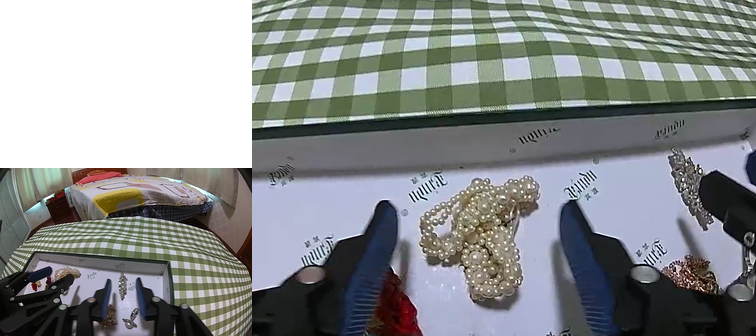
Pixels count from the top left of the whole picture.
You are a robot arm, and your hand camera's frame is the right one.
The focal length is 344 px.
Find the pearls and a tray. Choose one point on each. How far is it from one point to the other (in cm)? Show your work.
Pearls: pixel (480, 237), depth ≈ 12.7 cm
Tray: pixel (380, 148), depth ≈ 14.4 cm
Offset in the image plane ≈ 5.5 cm
Depth offset = 14.4 − 12.7 = 1.7 cm
Distance = √(offset in the image plane² + depth offset²) = √(5.5² + 1.7²) = 5.8 cm
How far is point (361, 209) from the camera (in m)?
0.145
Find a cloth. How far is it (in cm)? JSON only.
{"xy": [456, 43], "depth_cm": 20.2}
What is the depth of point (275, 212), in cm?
14.1
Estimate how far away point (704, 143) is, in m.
0.166
